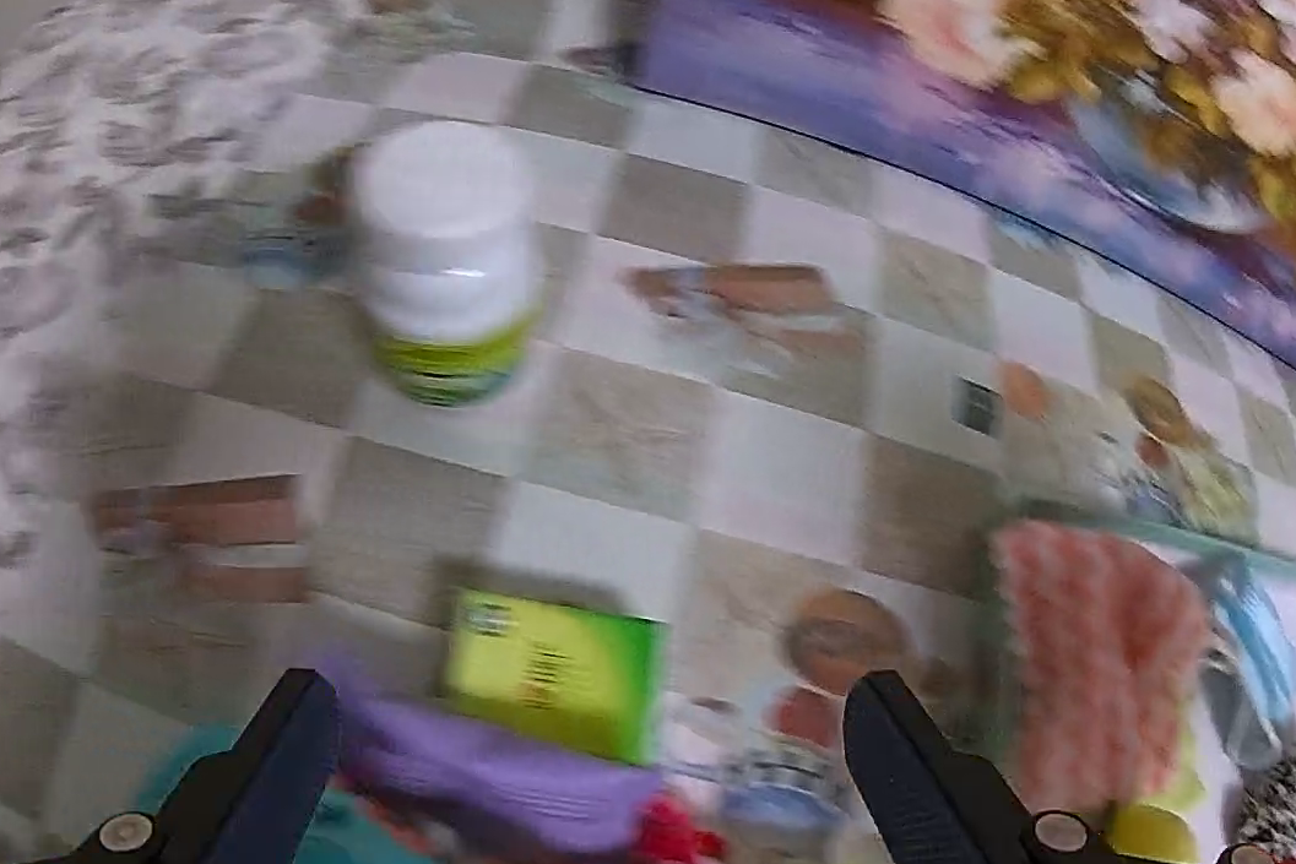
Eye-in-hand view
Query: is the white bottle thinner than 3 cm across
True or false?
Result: false
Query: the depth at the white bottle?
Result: about 19.6 cm
